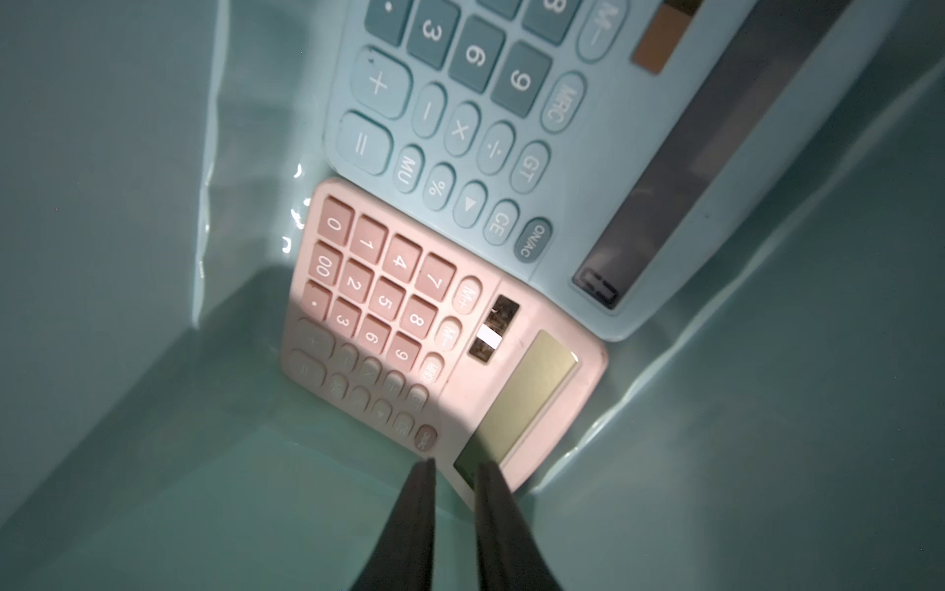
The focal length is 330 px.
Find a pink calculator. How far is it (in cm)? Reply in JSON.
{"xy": [421, 339], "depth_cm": 15.6}
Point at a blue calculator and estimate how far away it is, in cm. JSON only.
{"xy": [582, 134], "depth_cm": 11.1}
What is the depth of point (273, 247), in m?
0.163
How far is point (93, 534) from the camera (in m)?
0.127
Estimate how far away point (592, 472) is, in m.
0.160
